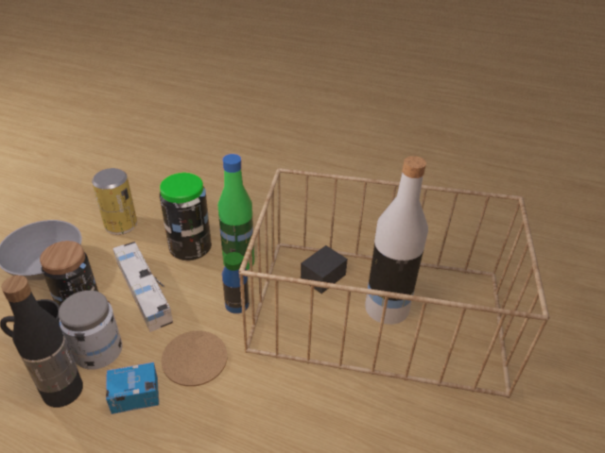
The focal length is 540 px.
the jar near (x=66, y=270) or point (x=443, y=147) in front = jar near (x=66, y=270)
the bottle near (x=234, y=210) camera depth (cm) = 91.1
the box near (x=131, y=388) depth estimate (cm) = 76.6
